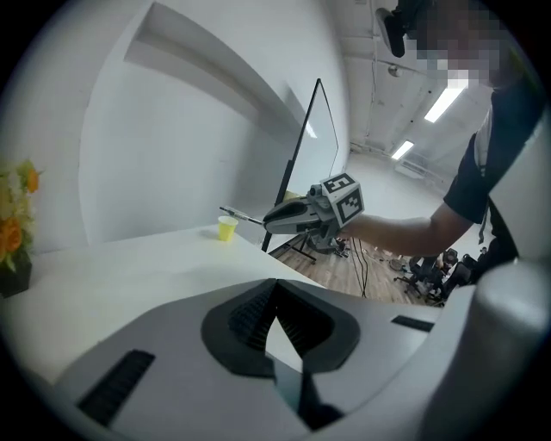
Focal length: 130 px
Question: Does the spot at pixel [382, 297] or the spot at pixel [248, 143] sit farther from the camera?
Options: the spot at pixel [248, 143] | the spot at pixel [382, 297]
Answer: the spot at pixel [382, 297]

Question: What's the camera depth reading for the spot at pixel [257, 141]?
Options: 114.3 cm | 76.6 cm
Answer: 76.6 cm

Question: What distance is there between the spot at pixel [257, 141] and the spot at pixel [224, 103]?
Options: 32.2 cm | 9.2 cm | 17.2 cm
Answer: 32.2 cm

